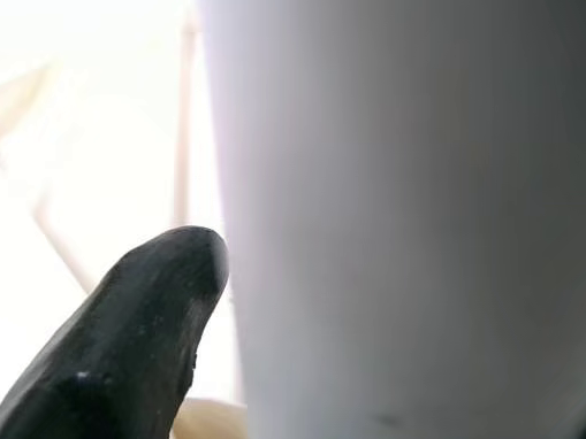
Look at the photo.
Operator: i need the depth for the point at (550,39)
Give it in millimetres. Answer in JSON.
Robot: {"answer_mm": 39}
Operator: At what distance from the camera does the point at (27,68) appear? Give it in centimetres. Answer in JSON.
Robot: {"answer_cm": 34.7}
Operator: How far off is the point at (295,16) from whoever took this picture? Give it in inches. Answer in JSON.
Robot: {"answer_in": 3.3}
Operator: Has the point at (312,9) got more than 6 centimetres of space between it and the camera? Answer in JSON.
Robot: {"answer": true}
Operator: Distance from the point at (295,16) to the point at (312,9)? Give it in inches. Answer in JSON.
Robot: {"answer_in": 0.3}
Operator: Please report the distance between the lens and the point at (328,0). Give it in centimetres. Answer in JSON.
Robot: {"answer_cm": 7.2}
